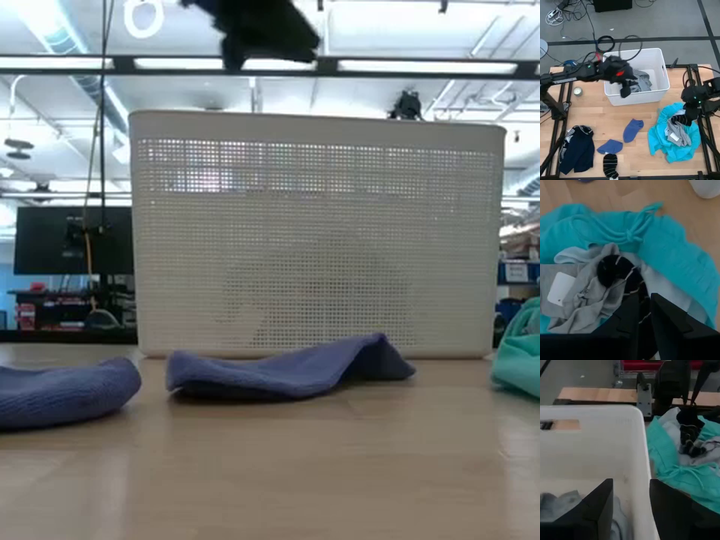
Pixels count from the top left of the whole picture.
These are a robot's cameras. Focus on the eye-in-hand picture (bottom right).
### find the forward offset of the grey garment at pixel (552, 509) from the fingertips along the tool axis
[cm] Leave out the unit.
19.6

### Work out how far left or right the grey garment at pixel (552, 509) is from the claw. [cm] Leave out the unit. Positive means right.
-14.4

